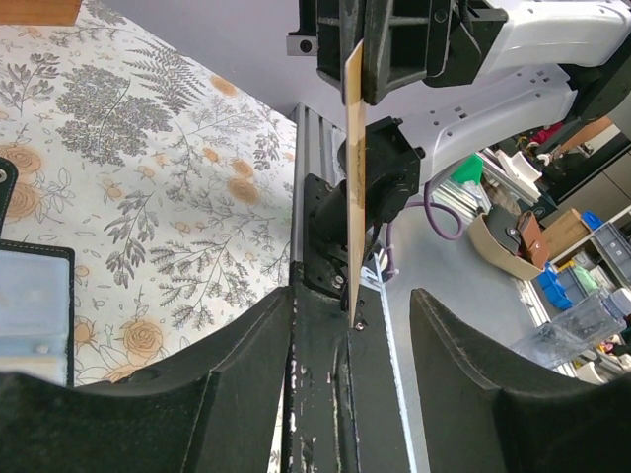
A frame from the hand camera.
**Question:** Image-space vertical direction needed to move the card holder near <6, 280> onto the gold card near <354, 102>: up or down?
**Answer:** up

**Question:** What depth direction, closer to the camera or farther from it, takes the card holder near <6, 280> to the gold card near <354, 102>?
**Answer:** closer

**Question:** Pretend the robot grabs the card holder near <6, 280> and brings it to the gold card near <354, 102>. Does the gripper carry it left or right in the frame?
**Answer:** right

